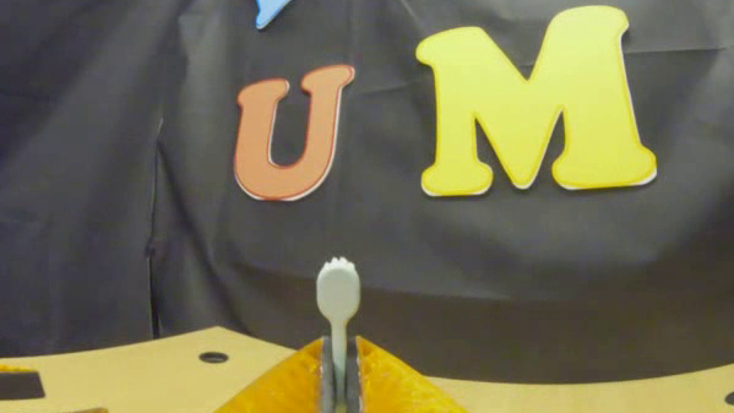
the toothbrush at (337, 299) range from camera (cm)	13.3
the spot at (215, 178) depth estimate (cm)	94.9
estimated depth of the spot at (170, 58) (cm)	109.8
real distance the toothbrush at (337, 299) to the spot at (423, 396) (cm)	4.8
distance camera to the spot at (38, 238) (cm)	73.2
